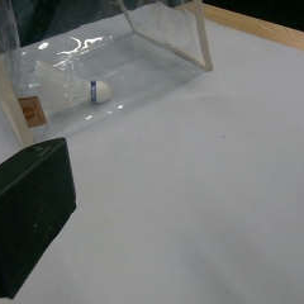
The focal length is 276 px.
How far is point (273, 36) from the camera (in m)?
0.480
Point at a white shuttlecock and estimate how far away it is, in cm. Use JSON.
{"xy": [70, 86], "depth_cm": 32.1}
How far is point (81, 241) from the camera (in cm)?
21.2
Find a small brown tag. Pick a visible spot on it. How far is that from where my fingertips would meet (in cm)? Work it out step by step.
Where the fingertips would meet: at (211, 168), depth ≈ 11.2 cm
Small brown tag: at (30, 112), depth ≈ 26.9 cm
Ahead = object depth - fingertip depth = 26.9 - 11.2 = 15.7 cm
Right of the fingertips ≈ -16.4 cm
Down from the fingertips ≈ -4.5 cm
Straight-line distance = √(ahead² + right² + down²) = √(15.7² + (-16.4)² + (-4.5)²) = 23.1 cm
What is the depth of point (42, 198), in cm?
7.2
